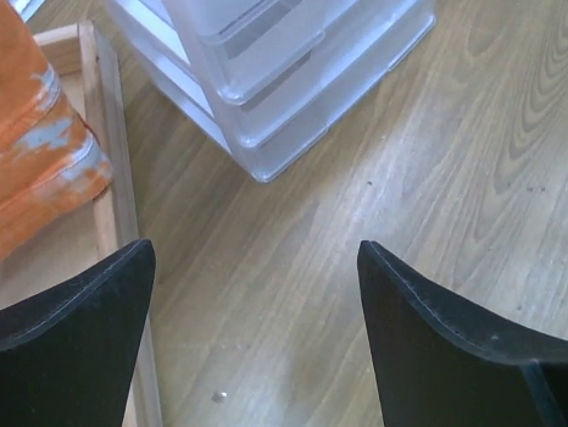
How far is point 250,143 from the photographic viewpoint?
355 mm

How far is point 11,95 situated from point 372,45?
26.1 centimetres

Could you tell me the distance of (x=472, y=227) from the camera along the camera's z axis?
39.2 cm

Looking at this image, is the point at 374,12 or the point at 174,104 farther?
the point at 174,104

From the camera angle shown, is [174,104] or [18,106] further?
[174,104]

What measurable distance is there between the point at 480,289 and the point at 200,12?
11.48 inches

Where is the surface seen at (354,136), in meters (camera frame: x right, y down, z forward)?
(0.063, -0.070, 0.429)

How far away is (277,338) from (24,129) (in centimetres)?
23.5

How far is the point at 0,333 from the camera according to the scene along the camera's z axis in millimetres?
79

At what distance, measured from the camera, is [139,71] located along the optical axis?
18.72 inches

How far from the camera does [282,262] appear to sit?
0.399 meters

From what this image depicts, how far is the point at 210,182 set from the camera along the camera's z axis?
0.429 meters

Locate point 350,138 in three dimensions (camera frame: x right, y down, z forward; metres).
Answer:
(0.060, -0.068, 0.428)

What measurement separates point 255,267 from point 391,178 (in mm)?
139

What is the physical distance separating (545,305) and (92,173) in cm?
35.8

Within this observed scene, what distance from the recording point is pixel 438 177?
40.8 cm

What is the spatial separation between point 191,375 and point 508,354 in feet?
1.133

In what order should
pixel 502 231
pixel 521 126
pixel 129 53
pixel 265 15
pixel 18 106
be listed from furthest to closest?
pixel 129 53 → pixel 521 126 → pixel 502 231 → pixel 18 106 → pixel 265 15

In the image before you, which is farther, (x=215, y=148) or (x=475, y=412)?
(x=215, y=148)

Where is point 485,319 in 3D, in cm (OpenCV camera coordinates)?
(3.7, 1.9, 8.8)

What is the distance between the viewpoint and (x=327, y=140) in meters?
0.430

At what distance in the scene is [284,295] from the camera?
39.0 cm

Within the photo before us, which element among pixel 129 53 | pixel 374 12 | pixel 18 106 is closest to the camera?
pixel 18 106
